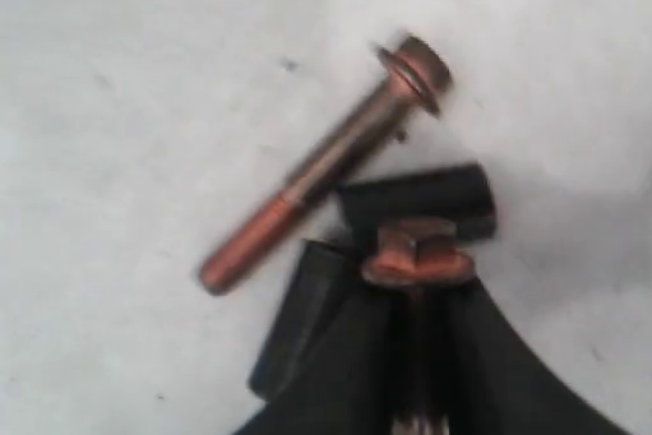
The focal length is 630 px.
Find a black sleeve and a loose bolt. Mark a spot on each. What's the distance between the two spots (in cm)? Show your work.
Black sleeve: at (419, 200), depth ~ 13.3 cm
Loose bolt: at (334, 162), depth ~ 13.7 cm
Offset in the image plane ~ 2.0 cm
Depth offset = 13.7 - 13.3 = 0.4 cm
Distance = sqrt(offset in the image plane**2 + depth offset**2) = sqrt(2.0**2 + 0.4**2) = 2.0 cm
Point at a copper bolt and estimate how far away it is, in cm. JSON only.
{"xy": [416, 258], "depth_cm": 10.9}
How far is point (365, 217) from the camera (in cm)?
13.2
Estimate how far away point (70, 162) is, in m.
0.146
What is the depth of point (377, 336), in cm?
9.2
